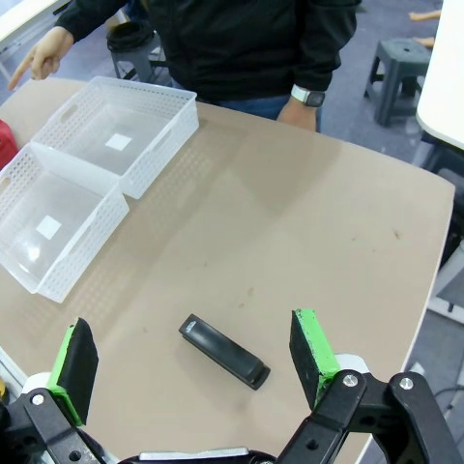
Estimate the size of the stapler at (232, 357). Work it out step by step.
Real size ≈ 11.8 cm
Edge pixels: (184, 322), (264, 380)
Size in the image = √((264 - 184)² + (380 - 322)²) = 99 px
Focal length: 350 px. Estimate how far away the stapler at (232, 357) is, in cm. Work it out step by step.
Distance from the camera = focal length · real size / size in the image = 350 · 11.8 / 99 = 41.7 cm
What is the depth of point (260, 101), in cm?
70.8
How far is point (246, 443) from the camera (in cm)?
36.4
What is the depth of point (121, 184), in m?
0.511
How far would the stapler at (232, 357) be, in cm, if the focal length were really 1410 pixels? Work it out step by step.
Distance from the camera = focal length · real size / size in the image = 1410 · 11.8 / 99 = 168.1 cm
